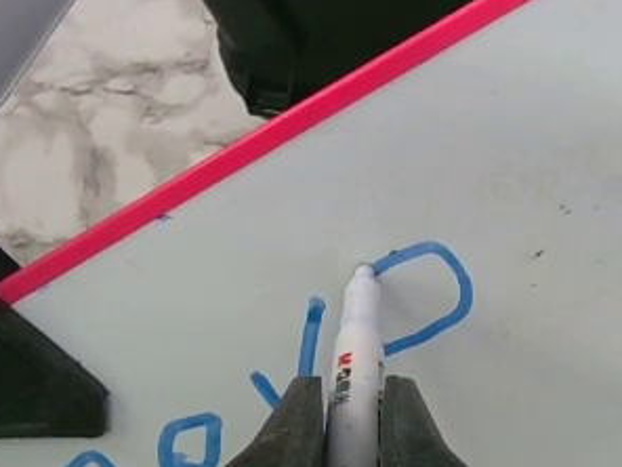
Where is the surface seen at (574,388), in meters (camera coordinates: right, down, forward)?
(0.065, 0.038, 0.197)

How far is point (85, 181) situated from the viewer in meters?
0.577

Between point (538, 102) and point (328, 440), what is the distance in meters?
0.097

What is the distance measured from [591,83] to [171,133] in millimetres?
421

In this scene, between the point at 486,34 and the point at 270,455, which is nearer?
the point at 270,455

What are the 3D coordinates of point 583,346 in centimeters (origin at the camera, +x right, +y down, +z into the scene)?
(6.6, 2.7, 19.3)

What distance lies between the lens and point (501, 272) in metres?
0.188

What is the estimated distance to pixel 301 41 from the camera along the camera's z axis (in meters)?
0.356

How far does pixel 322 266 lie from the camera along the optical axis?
189 mm

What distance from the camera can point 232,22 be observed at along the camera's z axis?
36.4 cm

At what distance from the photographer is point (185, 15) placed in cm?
61.8

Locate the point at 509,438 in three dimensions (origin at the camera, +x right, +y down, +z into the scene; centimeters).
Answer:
(5.0, 5.2, 20.1)

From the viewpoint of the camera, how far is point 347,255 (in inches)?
7.41

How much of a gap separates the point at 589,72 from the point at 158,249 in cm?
10.3

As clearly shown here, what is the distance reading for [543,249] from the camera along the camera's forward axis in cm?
18.6

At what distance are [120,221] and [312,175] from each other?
0.044 metres

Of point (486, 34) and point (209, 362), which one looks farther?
point (209, 362)

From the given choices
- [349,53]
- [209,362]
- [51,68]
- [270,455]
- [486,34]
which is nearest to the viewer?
[270,455]

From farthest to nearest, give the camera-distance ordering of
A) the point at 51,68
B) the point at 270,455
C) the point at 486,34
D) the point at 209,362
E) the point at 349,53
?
1. the point at 51,68
2. the point at 349,53
3. the point at 209,362
4. the point at 486,34
5. the point at 270,455

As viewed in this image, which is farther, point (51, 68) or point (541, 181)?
point (51, 68)

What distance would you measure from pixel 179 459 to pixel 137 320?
0.037m

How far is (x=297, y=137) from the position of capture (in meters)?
0.183
